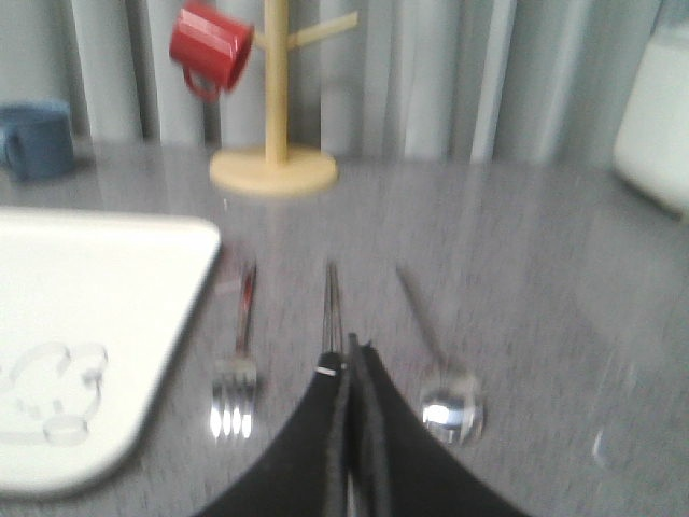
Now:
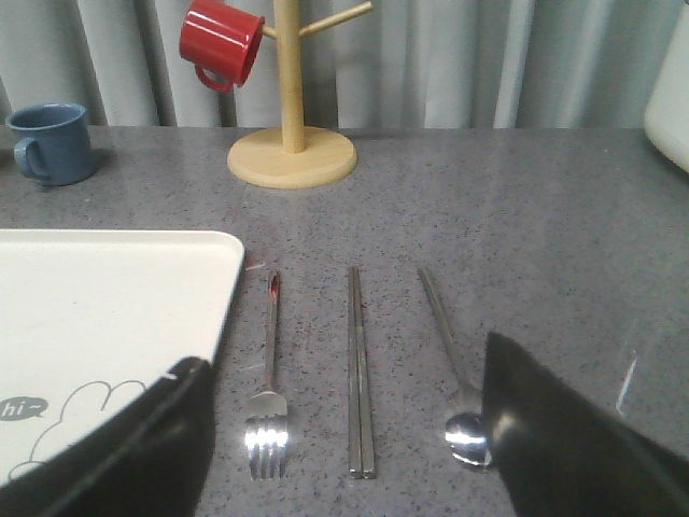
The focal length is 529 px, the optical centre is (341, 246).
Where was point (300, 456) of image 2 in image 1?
[268, 417]
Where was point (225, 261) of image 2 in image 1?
[200, 251]
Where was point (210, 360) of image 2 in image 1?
[178, 331]
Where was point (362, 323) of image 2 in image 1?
[338, 308]
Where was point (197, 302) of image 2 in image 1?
[168, 284]
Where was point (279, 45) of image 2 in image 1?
[267, 55]
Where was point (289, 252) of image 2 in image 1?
[266, 248]
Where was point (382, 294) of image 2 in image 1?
[359, 286]
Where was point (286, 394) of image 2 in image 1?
[257, 364]
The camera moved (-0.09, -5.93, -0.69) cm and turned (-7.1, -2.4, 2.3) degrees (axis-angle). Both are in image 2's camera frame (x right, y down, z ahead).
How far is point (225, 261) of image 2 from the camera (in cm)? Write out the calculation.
Match in image 1: (200, 251)
Lens distortion: small
Corrected for the turn = (200, 251) rotated by (7.1, 2.4, -2.3) degrees = (222, 191)
Disparity in y = 191 - 261 = -70 px
Pixels from centre = 191 - 246 = -55 px
Depth = (focal length * move down - pixels from centre * move ahead) / disparity = (529 * (-5.93) - (-55) * (-0.69)) / (-70) = (-3136.97 - 37.95) / (-70) = -3174.92 / (-70) = 45.4 cm
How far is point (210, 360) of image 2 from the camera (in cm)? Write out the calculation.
Match in image 1: (178, 331)
Lens distortion: small
Corrected for the turn = (178, 331) rotated by (7.1, 2.4, -2.3) degrees = (206, 270)
Disparity in y = 270 - 360 = -90 px
Pixels from centre = 270 - 246 = 24 px
Depth = (focal length * move down - pixels from centre * move ahead) / disparity = (529 * (-5.93) - 24 * (-0.69)) / (-90) = (-3136.97 - (-16.56)) / (-90) = -3120.41 / (-90) = 34.7 cm
